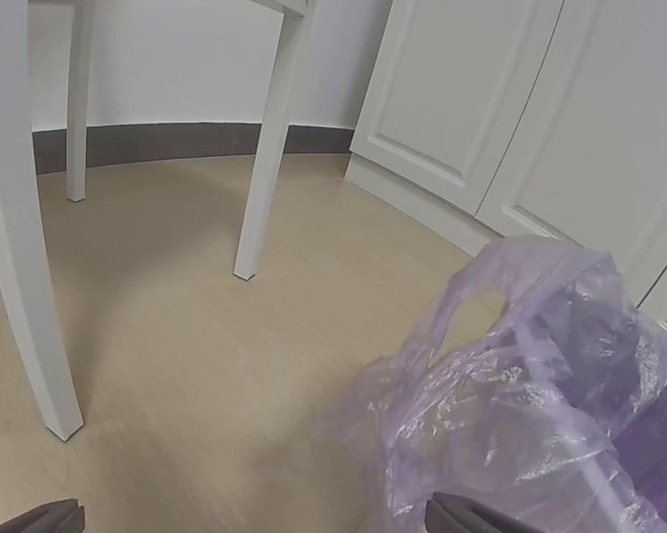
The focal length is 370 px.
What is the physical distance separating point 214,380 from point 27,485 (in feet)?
0.683

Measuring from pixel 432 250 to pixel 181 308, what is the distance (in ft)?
1.966

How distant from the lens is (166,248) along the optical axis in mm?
541

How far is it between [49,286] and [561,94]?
2.944 ft

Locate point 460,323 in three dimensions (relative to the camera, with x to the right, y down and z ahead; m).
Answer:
(0.218, 0.093, 0.635)

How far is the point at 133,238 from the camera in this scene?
1.759 feet

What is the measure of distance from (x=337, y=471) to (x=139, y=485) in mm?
182

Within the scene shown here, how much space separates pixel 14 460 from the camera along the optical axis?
0.208 metres

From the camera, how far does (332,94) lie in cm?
118.5

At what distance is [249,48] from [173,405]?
893 mm

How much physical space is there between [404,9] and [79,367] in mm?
1026

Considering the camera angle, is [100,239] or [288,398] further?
[100,239]

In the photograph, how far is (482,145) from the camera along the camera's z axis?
83.4 centimetres

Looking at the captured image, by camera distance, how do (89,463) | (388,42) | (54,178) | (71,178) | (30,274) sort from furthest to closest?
(388,42) > (54,178) > (71,178) > (89,463) > (30,274)

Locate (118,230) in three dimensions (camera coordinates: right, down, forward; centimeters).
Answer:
(-34.1, -6.8, 54.3)

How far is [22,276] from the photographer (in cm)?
16.4

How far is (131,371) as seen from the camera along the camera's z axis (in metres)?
0.334

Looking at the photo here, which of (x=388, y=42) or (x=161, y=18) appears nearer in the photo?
(x=161, y=18)

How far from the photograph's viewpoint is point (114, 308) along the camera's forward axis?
1.304 feet

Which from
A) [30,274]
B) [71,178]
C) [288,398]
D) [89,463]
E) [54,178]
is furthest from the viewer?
[54,178]

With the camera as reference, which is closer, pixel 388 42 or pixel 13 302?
pixel 13 302

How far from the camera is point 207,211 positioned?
687mm

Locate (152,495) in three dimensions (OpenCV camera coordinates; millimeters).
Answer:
(-139, 183, 239)
